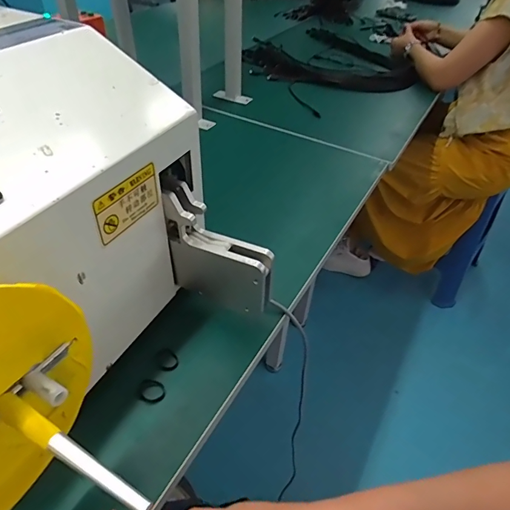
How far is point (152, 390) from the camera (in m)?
0.435
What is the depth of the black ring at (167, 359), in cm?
46.9
